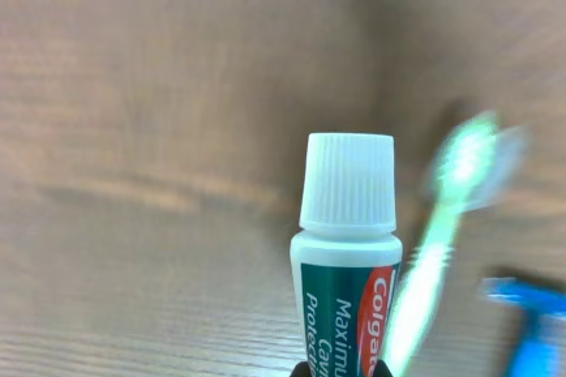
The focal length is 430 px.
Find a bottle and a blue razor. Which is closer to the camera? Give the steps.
Bottle: at (344, 247), depth ~ 7.6 cm
Blue razor: at (547, 305), depth ~ 19.3 cm
Comparison: 7.6 < 19.3
Answer: bottle
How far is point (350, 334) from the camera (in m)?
0.08
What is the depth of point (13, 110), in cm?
21.5
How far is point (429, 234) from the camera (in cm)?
20.2
